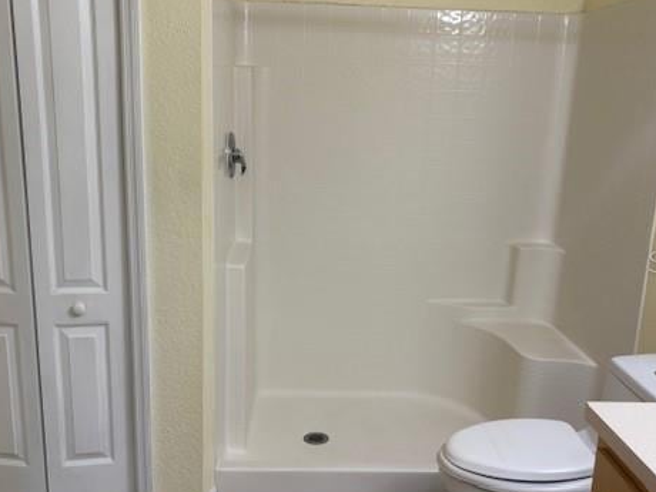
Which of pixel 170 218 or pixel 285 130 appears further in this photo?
pixel 285 130

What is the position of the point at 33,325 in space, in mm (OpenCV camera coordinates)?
(-917, 249, 2010)

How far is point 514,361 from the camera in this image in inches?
105

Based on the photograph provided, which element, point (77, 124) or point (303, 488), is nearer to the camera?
point (77, 124)

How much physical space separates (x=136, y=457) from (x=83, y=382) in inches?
12.2

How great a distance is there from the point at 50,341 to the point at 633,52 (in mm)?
2197

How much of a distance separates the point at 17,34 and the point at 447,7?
171cm

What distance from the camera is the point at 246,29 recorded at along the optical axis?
2.71m

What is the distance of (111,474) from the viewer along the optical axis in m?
2.15

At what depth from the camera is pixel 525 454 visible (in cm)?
174

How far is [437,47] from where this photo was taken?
2.77 metres

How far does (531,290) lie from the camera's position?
2930mm

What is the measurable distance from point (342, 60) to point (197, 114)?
1.04 meters

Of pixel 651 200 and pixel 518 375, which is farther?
pixel 518 375

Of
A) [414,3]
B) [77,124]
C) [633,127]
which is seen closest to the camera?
[77,124]

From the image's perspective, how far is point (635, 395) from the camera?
5.59ft

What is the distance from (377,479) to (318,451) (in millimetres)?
316

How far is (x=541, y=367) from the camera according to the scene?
2540 millimetres

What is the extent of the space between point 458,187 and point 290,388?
1206 millimetres

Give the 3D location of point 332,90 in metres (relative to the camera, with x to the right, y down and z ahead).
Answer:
(0.02, -0.66, 2.79)

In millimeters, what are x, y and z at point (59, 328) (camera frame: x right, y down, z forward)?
(-844, 260, 2026)

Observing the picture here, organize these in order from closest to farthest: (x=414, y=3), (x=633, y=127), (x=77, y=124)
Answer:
1. (x=77, y=124)
2. (x=633, y=127)
3. (x=414, y=3)

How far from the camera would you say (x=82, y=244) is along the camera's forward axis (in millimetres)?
1970
